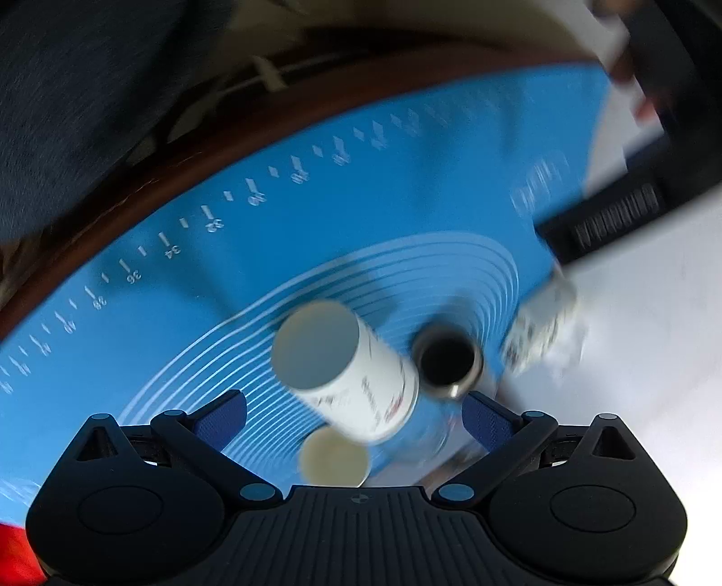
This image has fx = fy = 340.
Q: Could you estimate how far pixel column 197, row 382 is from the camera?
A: 19.3 centimeters
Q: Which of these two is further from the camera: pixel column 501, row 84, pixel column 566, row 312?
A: pixel column 566, row 312
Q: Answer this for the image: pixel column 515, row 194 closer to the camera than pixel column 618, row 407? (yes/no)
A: yes
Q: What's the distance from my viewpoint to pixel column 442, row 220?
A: 21.4 centimeters
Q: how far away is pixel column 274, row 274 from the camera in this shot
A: 16.9 centimeters
